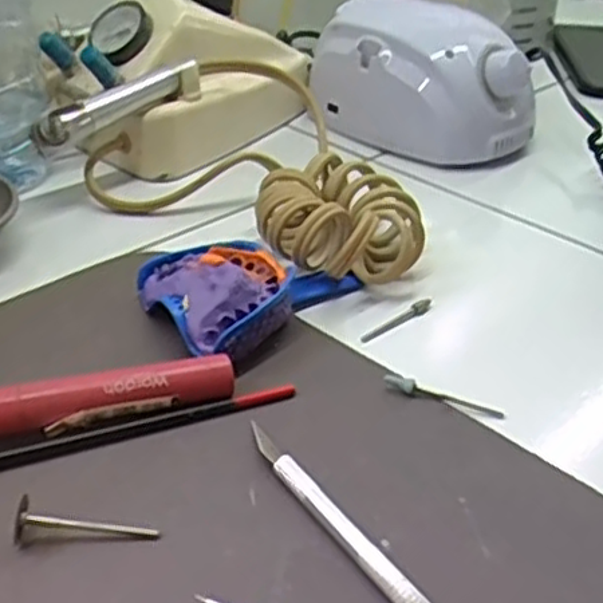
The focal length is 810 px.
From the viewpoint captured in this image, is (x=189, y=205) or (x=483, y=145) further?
(x=483, y=145)

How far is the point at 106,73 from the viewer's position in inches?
18.37

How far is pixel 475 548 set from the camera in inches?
10.16

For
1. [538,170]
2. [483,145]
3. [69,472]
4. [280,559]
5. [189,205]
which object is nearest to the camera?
[280,559]

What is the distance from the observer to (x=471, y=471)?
0.285 metres

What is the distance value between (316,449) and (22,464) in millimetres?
103

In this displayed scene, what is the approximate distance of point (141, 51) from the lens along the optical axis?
0.486 m

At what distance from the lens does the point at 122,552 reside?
0.254m

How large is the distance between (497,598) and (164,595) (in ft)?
0.331

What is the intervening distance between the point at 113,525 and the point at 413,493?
0.101 metres

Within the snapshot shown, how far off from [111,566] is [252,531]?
0.045 m

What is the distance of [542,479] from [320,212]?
0.163 metres

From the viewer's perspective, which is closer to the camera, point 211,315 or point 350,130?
point 211,315

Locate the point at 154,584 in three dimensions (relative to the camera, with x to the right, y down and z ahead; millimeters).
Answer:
(-45, 86, 244)

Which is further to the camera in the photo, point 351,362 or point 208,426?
point 351,362

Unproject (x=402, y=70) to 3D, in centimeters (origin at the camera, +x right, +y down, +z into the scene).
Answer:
(6.3, -14.4, 50.8)

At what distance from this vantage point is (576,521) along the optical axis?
0.265 meters

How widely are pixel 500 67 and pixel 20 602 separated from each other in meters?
0.403

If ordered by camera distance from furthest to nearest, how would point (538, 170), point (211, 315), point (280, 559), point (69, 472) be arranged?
point (538, 170), point (211, 315), point (69, 472), point (280, 559)

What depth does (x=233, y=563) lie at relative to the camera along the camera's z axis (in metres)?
0.251

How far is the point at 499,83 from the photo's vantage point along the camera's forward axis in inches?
19.68

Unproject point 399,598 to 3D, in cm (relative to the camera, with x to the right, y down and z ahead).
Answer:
(2.9, 8.8, 23.4)

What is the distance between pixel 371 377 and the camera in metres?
0.333
